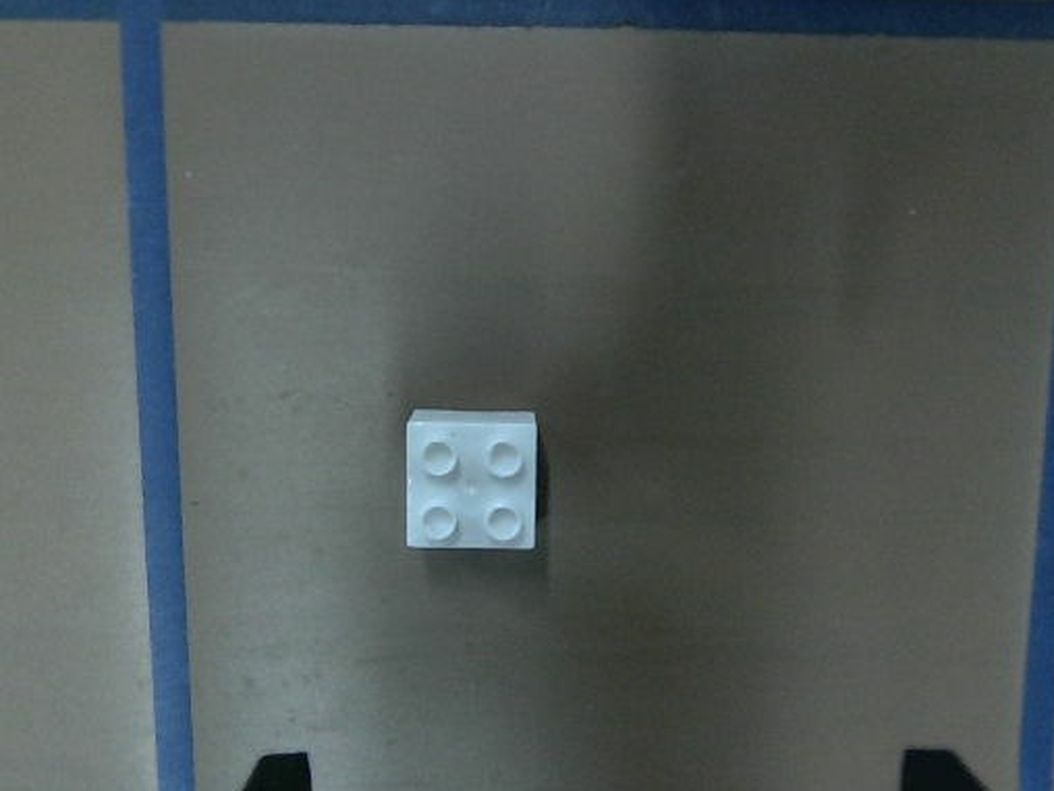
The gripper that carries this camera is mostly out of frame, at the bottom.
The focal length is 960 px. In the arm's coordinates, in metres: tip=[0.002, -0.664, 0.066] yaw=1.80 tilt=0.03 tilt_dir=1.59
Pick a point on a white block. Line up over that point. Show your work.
White block: at (469, 459)
Going straight down, the gripper lands at: (574, 588)
Offset right in the picture ≈ -0.026 m
Offset up in the picture ≈ 0.039 m
Picture right, in the arm's axes = (cos(yaw), sin(yaw)) = (cos(1.80), sin(1.80)) = (-0.227, 0.974)
Picture up, in the arm's axes = (-sin(yaw), cos(yaw)) = (-0.974, -0.227)
Move = offset right * picture right + offset up * picture up = -0.026 * (-0.227, 0.974) + 0.039 * (-0.974, -0.227) = (-0.032, -0.034) m
Goal = tip + move = (0.002, -0.664) + (-0.032, -0.034) = (-0.030, -0.698) m
Length of the move = sqrt((-0.032)^2 + (-0.034)^2) = 0.047 m
Lined up before the move (within 0.02 m)? 0.047 >= 0.02, so no
